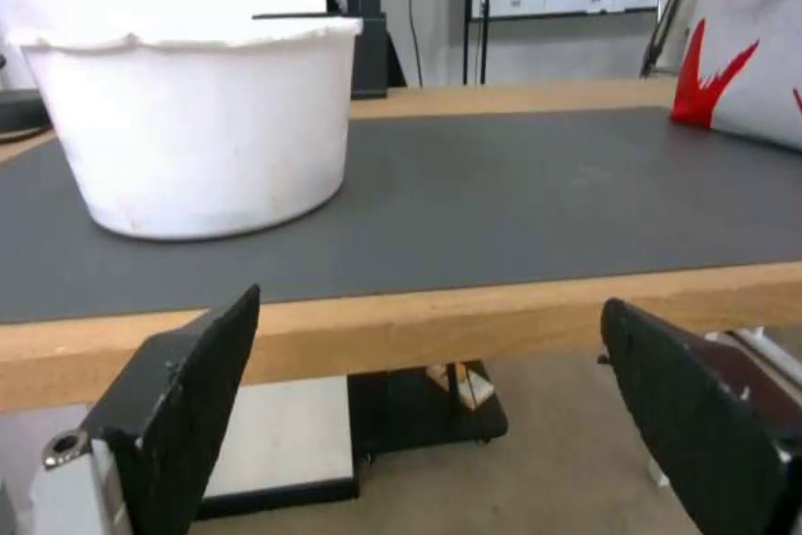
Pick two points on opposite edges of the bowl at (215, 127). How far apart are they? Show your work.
Physical span ≈ 18.5 cm
Edge pixels: (58, 135), (347, 122)
Apparent span = √((347 − 58)² + (135 − 122)²) = 289 px
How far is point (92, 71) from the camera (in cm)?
23.9
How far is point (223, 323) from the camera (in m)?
0.11
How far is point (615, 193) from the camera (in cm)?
35.3
